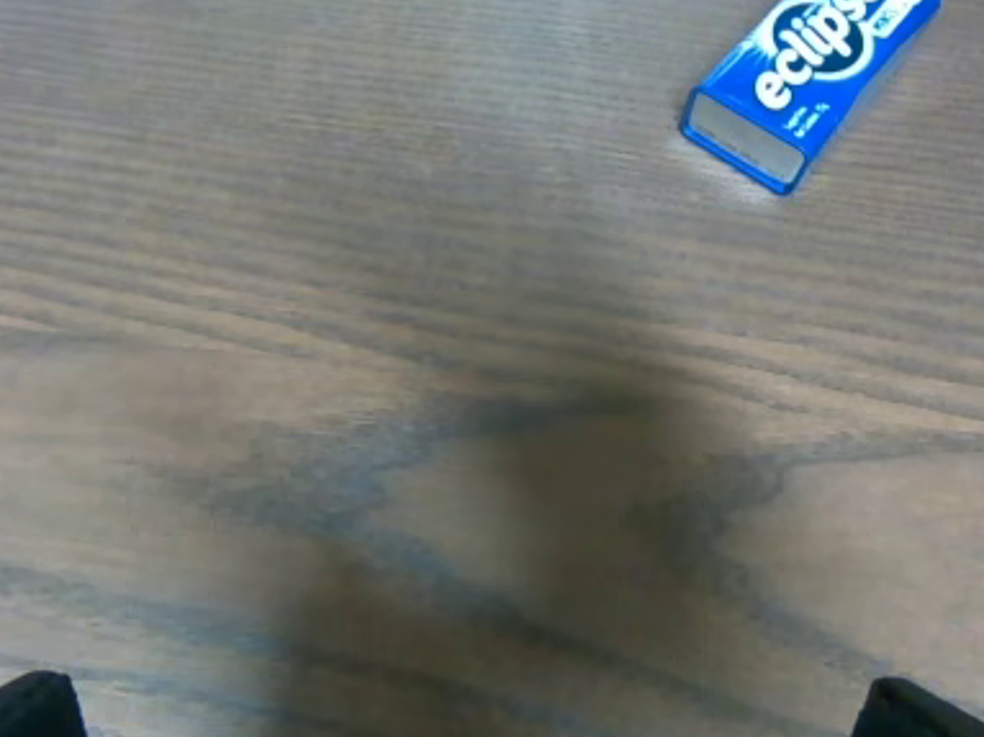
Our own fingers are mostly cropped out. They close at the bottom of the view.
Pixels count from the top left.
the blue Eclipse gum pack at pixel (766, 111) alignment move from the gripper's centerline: right: 3 inches / up: 2 inches
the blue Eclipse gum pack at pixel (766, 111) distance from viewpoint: 9 inches
